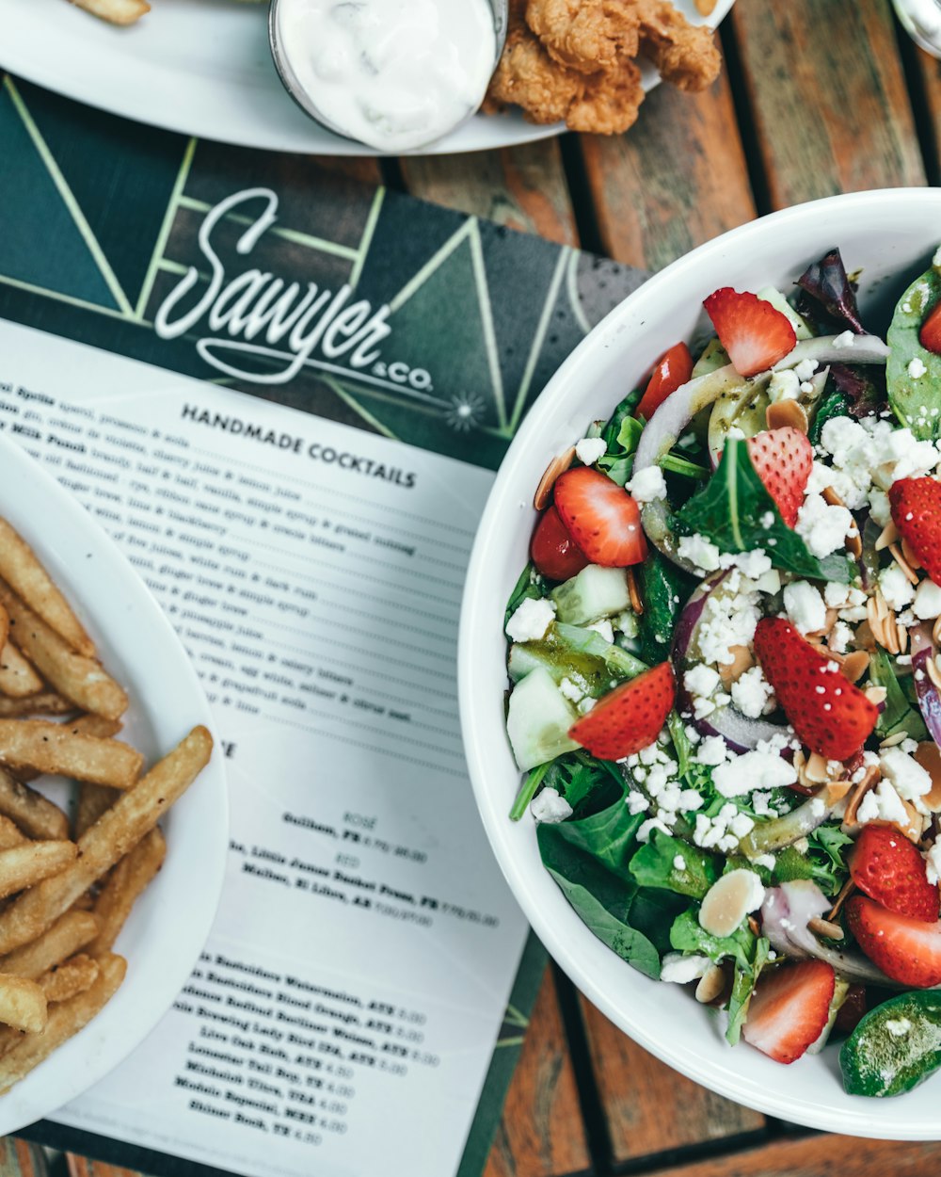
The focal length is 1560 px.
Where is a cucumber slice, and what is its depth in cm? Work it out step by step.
Position in the image: (539, 720)
Endpoints: (539, 667), (539, 763)
Apparent span = 763 - 667 = 96 px
Physical span ≈ 2.5 cm
Distance from the camera = focal length · physical span / apparent span = 1560 · 2.5 / 96 = 40.6 cm
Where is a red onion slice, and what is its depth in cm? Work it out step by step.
Position in the image: (803, 941)
Endpoints: (765, 894), (906, 988)
Apparent span = √((906 - 765)² + (988 - 894)²) = 169 px
Physical span ≈ 4.5 cm
Distance from the camera = focal length · physical span / apparent span = 1560 · 4.5 / 169 = 41.5 cm
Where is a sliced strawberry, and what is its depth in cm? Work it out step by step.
Position in the image: (813, 691)
Endpoints: (758, 621), (857, 749)
Apparent span = √((857 - 758)² + (749 - 621)²) = 162 px
Physical span ≈ 4.1 cm
Distance from the camera = focal length · physical span / apparent span = 1560 · 4.1 / 162 = 39.5 cm
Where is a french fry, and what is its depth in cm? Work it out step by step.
Position in the image: (126, 889)
Endpoints: (90, 954), (159, 830)
Apparent span = √((159 - 90)² + (954 - 830)²) = 142 px
Physical span ≈ 4.0 cm
Distance from the camera = focal length · physical span / apparent span = 1560 · 4.0 / 142 = 43.9 cm
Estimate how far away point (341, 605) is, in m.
0.48
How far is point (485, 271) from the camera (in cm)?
48.0
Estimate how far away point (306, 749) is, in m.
0.48
